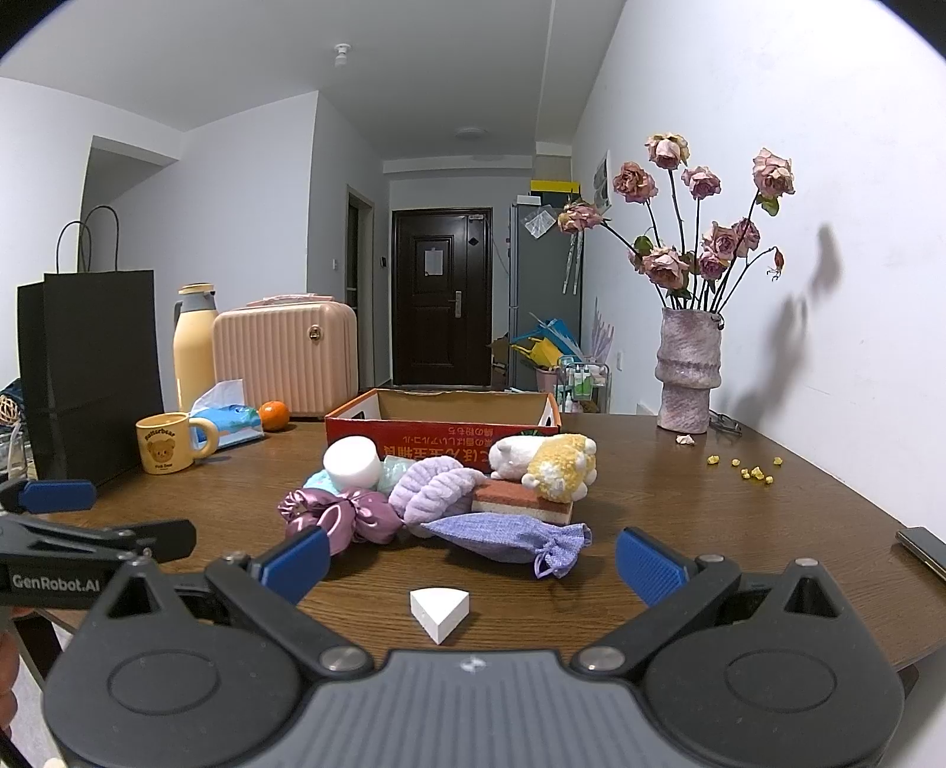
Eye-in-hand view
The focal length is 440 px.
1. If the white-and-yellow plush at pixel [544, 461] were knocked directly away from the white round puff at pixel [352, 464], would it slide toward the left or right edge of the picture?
right
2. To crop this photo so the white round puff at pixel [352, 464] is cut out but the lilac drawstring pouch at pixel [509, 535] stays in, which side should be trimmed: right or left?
left
